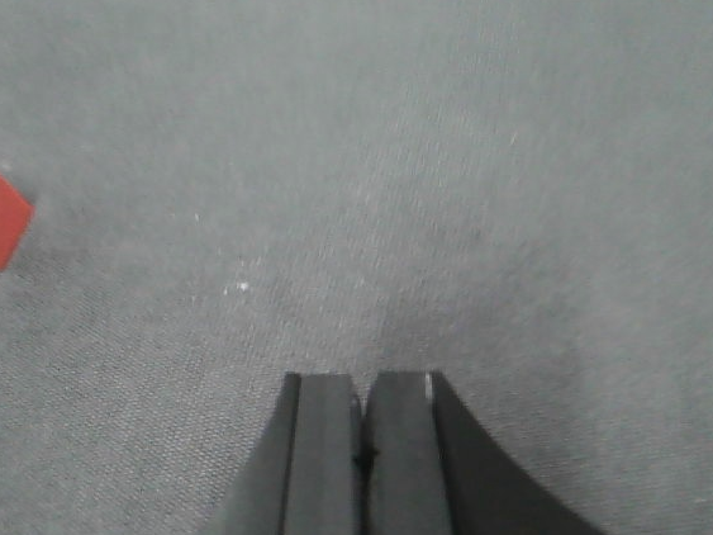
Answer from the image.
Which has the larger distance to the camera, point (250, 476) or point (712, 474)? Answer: point (712, 474)
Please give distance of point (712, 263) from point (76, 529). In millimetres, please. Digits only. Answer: 268
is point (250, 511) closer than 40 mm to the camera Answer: No.
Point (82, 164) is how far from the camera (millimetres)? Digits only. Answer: 314
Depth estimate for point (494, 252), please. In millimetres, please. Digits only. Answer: 271
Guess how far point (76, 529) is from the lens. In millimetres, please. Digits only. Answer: 234
